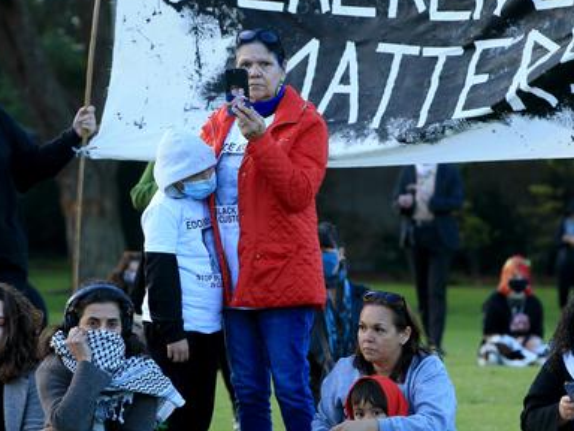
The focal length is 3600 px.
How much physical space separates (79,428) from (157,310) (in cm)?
118

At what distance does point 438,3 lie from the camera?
59.4ft

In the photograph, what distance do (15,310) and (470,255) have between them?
61.7 metres

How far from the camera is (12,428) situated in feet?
49.4

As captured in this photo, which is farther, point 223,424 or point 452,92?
point 223,424

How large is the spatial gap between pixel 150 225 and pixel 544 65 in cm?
323

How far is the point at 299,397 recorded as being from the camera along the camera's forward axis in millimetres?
14944

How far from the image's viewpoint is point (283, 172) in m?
14.5

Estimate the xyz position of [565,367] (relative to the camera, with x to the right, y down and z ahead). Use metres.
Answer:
(1.21, 0.66, 15.69)

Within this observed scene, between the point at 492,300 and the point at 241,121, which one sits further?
the point at 492,300

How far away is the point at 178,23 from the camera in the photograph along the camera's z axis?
685 inches

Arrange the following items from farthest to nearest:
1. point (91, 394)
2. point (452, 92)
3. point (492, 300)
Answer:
1. point (492, 300)
2. point (452, 92)
3. point (91, 394)

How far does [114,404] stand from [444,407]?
1320 mm

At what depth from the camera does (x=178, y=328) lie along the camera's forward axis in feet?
49.1

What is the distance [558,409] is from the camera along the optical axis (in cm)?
1553

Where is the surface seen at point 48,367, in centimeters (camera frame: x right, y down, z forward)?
(-96, 61, 1447)

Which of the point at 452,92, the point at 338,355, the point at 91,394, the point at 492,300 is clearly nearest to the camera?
the point at 91,394

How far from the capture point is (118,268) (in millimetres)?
25388

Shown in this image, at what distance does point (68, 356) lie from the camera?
1440 centimetres

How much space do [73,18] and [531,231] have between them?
50.5 feet

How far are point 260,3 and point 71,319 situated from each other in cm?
364

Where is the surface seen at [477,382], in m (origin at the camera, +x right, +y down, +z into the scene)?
(1.54, 1.35, 29.19)
